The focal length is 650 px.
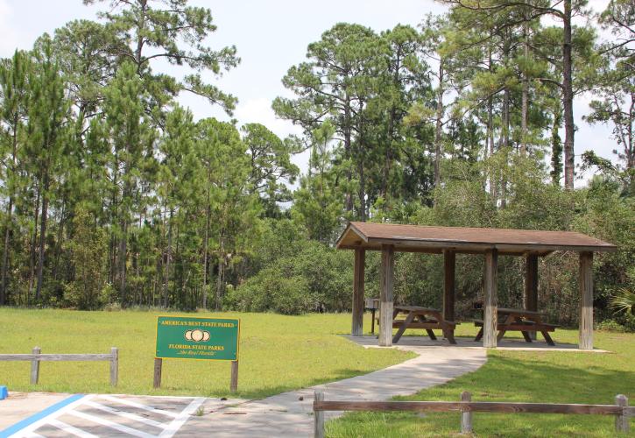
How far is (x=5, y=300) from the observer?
3203 cm

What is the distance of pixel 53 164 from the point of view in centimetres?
3020

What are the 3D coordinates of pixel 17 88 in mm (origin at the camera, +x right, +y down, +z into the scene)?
(-13607, -5891, 29609)

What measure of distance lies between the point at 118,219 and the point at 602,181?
24688 mm

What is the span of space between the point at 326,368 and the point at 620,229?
1632 cm

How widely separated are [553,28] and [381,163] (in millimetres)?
18104

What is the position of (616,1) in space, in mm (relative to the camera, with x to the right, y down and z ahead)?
(12963, -9447, 28375)

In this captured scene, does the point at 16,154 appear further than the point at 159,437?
Yes

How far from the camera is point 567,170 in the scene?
26.7 m

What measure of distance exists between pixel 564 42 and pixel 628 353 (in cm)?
1565

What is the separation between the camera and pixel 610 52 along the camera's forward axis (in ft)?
109

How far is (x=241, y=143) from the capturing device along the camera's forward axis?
124ft

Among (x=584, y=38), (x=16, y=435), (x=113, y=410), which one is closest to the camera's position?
(x=16, y=435)

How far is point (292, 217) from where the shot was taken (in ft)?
122

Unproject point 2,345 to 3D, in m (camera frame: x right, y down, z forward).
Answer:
(-7.21, 2.89, 14.95)

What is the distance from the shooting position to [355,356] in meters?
14.1

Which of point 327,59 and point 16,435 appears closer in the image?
point 16,435

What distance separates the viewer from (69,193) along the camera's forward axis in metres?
30.9

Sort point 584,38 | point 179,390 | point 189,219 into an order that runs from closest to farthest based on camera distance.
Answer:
1. point 179,390
2. point 584,38
3. point 189,219

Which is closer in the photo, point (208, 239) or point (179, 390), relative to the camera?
point (179, 390)

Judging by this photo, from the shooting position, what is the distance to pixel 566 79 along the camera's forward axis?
88.3ft

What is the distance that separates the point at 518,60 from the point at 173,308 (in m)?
19.3

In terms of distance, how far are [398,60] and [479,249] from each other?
100 ft
